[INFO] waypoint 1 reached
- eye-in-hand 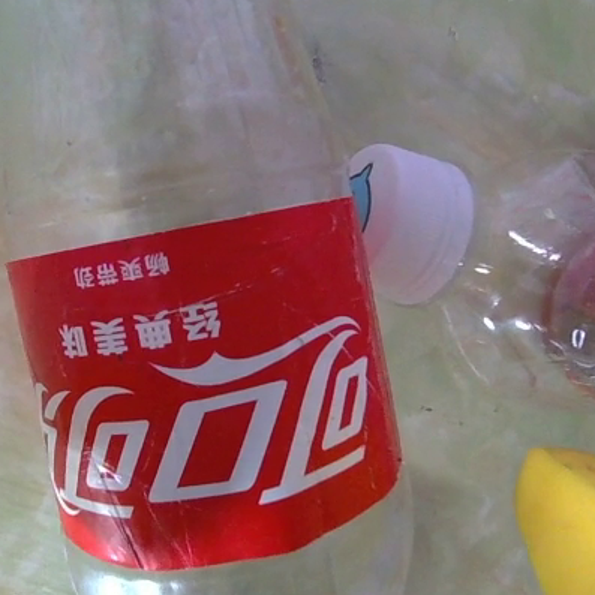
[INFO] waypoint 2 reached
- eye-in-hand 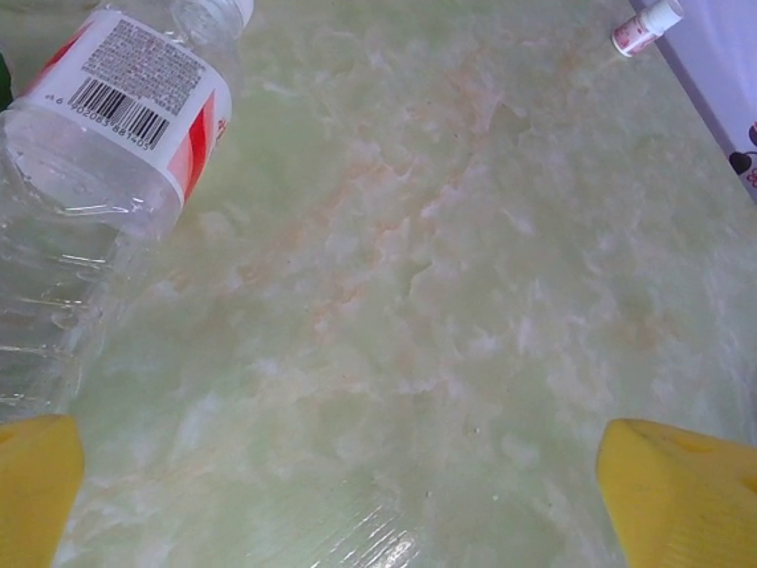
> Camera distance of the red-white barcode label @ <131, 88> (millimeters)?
169 millimetres.
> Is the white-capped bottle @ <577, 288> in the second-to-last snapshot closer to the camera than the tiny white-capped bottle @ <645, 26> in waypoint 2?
Yes.
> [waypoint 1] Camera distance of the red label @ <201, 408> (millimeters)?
77 millimetres.
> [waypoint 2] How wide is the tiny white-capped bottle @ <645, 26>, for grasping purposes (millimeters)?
30 millimetres.
